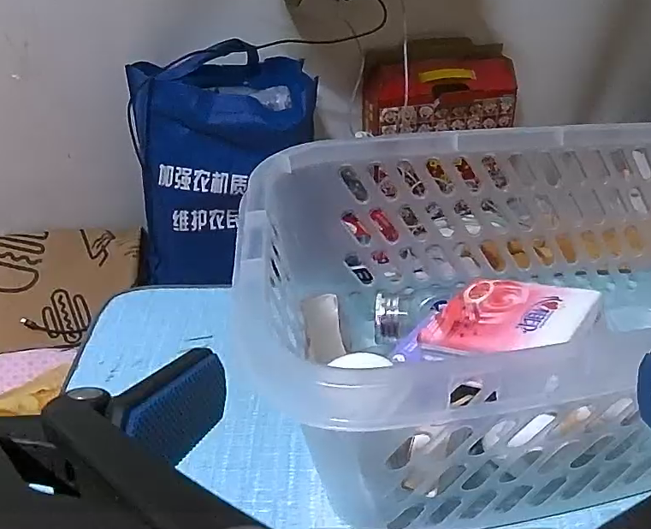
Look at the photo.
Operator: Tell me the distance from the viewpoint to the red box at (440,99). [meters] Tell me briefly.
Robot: Depth: 1.013 m.
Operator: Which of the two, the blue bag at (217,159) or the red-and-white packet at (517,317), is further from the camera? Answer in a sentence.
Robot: I'd go with the blue bag.
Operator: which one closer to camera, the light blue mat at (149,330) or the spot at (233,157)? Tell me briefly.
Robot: The light blue mat at (149,330), I think.
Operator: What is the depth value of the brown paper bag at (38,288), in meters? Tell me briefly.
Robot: Close to 0.916 m.
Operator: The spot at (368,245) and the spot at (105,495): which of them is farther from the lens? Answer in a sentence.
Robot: The spot at (368,245) is further.
